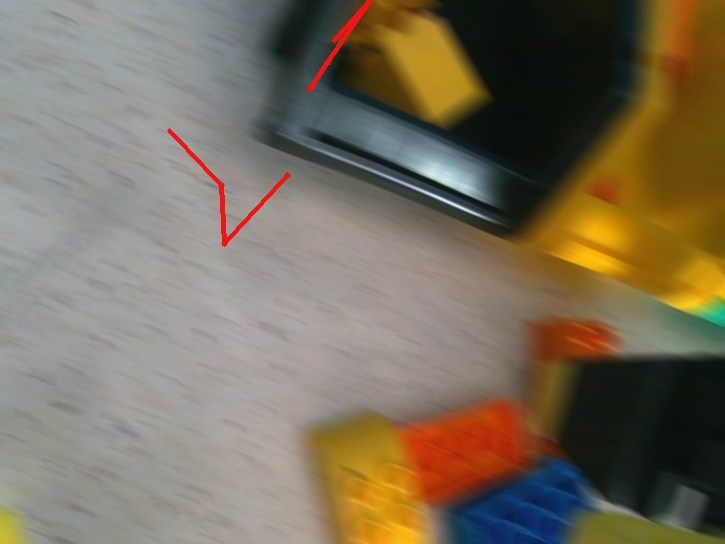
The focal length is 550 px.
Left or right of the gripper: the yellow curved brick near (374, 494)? Right.
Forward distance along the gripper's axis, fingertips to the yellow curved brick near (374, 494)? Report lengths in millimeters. Roughly 86 mm.
